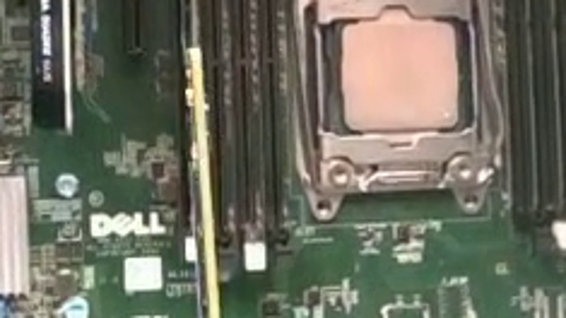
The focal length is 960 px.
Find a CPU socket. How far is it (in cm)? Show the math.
Position in the image: (398, 114)
Edges: (298, 79), (493, 76)
Size in pixels = sqrt((493 - 298)**2 + (79 - 76)**2) = 195 px
Actual size ~ 7.3 cm
Depth = focal length * actual size / size in pixels = 960 * 7.3 / 195 = 35.9 cm
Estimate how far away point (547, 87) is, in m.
0.359
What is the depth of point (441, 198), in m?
0.355
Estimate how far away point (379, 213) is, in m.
0.353
